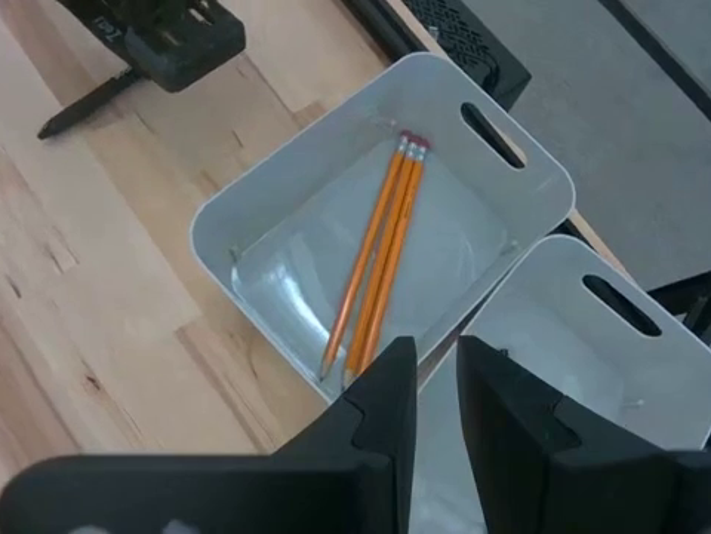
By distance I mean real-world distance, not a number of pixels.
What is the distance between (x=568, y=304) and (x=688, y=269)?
49.12 inches

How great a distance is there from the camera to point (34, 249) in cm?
31.5

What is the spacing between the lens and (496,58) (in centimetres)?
72.1

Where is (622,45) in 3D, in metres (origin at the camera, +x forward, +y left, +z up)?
(1.503, -0.874, 0.724)

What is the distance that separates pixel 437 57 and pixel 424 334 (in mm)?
178

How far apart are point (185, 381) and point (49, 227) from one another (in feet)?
0.438

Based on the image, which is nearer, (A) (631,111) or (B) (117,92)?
(B) (117,92)

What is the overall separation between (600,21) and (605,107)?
0.343 metres

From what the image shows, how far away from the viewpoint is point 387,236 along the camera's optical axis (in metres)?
0.332

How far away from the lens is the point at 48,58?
1.161ft

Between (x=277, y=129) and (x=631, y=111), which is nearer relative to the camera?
(x=277, y=129)

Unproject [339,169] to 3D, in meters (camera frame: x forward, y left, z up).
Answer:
(0.343, 0.010, 0.069)

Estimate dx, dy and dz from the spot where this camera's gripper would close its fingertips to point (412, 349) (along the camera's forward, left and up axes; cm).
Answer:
(-1.0, 0.7, 0.2)

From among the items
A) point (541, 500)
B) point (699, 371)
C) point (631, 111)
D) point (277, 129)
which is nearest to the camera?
point (541, 500)

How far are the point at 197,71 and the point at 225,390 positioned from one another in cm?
18.4

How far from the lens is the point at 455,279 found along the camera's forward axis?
1.104ft

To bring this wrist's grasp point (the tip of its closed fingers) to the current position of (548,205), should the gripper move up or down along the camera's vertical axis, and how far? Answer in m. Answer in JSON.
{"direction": "up", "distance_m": 0.058}

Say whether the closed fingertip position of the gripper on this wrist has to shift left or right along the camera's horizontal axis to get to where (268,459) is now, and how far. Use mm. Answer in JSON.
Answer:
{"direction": "left", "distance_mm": 25}

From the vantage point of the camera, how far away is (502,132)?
299 mm

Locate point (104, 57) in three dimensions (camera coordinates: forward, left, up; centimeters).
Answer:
(35.9, 18.1, 15.2)

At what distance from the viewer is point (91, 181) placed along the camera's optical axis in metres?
0.331

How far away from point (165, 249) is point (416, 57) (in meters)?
0.203

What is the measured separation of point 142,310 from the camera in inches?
12.21

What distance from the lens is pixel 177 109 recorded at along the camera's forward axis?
1.160 feet

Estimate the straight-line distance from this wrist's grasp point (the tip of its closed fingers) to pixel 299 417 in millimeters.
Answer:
213

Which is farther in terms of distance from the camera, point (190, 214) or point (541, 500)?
point (190, 214)

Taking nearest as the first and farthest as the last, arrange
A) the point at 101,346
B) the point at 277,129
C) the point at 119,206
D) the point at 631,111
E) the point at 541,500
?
the point at 541,500
the point at 101,346
the point at 119,206
the point at 277,129
the point at 631,111
